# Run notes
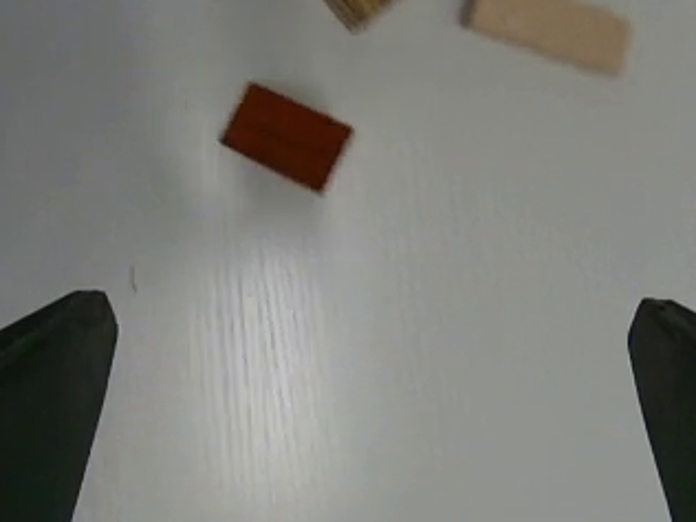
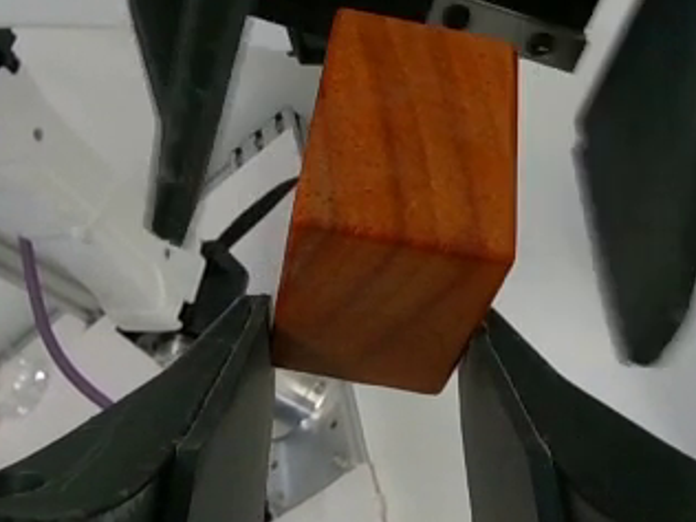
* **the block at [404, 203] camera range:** 11.4 cm
